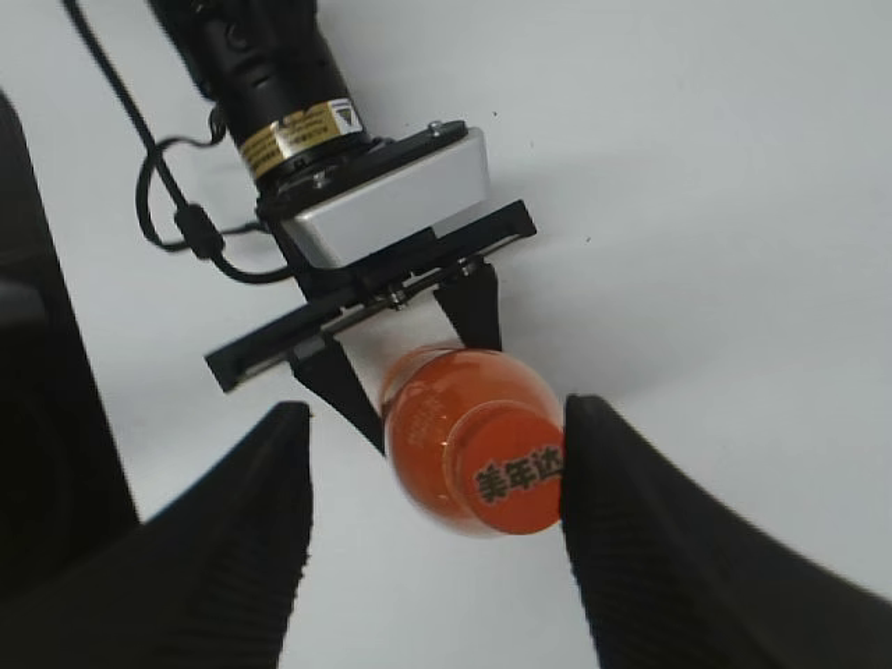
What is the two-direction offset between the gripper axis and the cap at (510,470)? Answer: 1.6 cm right, 2.6 cm down
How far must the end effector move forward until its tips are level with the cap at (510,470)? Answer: 2.8 cm
